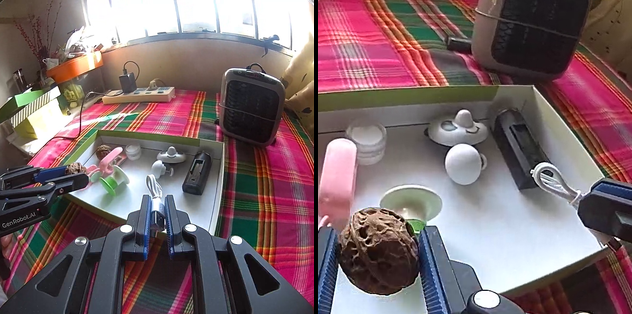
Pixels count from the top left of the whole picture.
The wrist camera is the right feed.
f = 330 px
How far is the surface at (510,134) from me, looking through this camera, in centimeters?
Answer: 24.7 cm.
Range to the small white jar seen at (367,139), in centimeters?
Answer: 19.6 cm.
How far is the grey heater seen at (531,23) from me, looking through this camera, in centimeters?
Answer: 30.4 cm.
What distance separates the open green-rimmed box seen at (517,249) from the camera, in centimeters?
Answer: 20.2 cm.
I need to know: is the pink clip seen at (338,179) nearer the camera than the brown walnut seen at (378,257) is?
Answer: No.
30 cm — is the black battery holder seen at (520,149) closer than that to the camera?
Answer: Yes.
